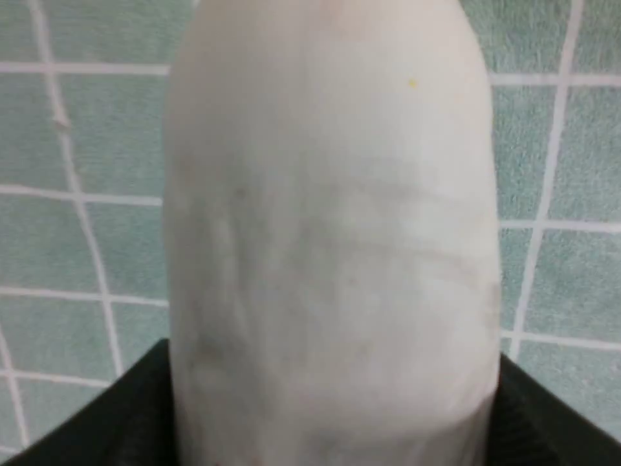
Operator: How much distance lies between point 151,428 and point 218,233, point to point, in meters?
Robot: 0.035 meters.
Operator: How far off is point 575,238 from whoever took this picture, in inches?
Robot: 6.7 inches.
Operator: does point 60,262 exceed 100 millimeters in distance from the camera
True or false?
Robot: True.
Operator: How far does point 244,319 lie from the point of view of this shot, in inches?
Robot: 3.0 inches.
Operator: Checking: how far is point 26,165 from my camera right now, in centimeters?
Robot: 19.0 centimeters.
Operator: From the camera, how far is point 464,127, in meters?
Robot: 0.081 meters.
